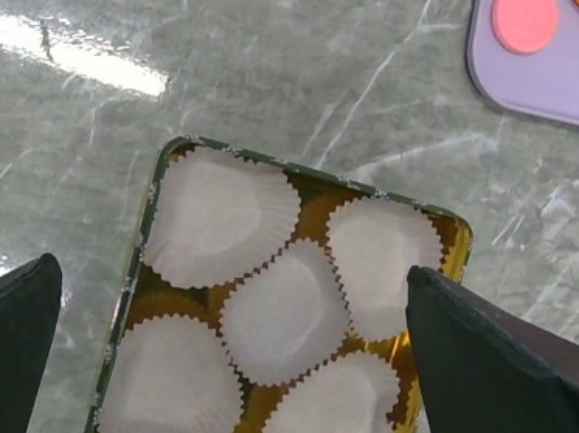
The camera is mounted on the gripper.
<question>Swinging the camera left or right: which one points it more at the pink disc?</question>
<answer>right</answer>
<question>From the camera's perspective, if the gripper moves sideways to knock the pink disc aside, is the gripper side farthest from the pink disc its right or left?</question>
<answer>left</answer>
